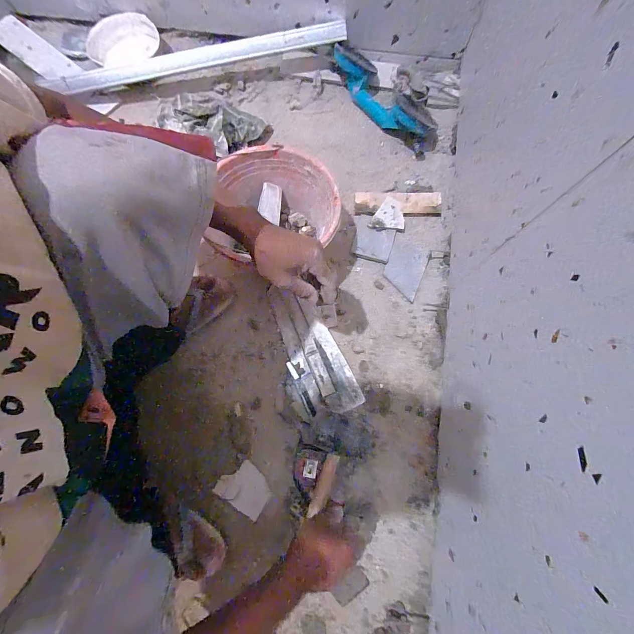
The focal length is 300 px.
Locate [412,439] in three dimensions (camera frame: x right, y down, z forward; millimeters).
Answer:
(182, 235, 582)

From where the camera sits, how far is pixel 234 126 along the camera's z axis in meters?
0.688

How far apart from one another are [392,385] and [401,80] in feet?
2.237

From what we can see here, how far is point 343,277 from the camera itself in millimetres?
666

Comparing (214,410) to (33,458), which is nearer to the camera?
(33,458)

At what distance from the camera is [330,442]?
22.66 inches

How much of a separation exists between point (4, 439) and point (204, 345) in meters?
0.440

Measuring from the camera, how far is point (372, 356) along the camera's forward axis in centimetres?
61.9

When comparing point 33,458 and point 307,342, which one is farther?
point 307,342

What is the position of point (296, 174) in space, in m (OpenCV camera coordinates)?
(-0.040, -0.277, 0.590)

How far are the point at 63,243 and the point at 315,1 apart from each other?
83.9cm

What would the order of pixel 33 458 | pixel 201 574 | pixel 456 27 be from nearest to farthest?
1. pixel 33 458
2. pixel 201 574
3. pixel 456 27

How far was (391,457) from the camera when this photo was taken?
57.7 cm

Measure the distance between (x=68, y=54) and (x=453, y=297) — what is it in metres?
1.151

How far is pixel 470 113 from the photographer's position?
2.358 feet

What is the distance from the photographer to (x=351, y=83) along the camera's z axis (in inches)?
29.58

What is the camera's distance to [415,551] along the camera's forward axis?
21.46 inches

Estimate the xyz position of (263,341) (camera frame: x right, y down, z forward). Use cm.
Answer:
(-11.1, 5.0, 62.8)

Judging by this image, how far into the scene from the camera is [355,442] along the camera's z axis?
22.83 inches

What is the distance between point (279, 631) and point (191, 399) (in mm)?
428

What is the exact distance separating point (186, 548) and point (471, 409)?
56.0 cm

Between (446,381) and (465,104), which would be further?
(465,104)

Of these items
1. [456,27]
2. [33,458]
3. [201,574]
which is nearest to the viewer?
[33,458]
